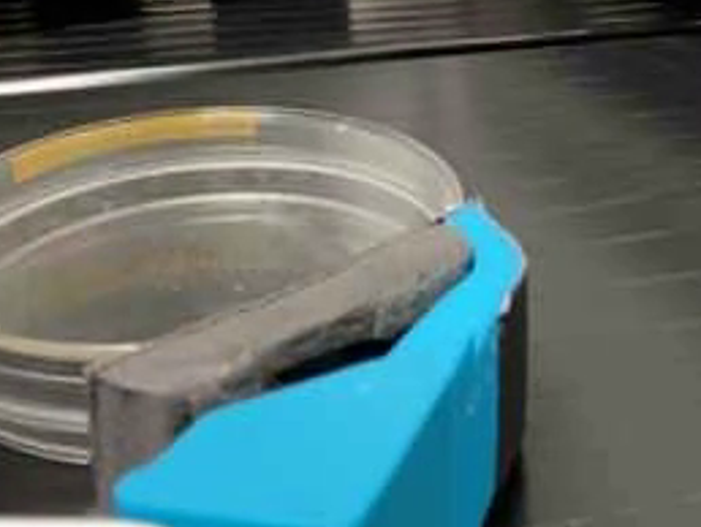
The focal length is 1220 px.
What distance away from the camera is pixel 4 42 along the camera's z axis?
0.388 m

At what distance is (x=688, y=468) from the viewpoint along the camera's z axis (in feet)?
0.592

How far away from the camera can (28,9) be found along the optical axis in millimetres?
414

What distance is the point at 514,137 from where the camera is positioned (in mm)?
303

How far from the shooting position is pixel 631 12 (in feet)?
1.306

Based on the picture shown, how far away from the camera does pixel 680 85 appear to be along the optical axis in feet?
1.082

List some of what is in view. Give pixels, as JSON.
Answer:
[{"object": "dish", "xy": [196, 183]}]

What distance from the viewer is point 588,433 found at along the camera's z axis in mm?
191

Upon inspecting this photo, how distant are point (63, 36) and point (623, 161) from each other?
0.632 ft

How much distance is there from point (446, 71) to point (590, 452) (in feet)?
0.607

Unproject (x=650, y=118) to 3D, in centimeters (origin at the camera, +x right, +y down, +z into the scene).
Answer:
(7.8, -3.7, 31.0)

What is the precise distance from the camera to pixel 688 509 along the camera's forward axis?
0.568ft

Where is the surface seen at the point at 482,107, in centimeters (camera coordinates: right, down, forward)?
(3.5, -4.1, 32.1)

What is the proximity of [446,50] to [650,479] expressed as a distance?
0.218m

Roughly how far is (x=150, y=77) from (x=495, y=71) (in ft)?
0.325
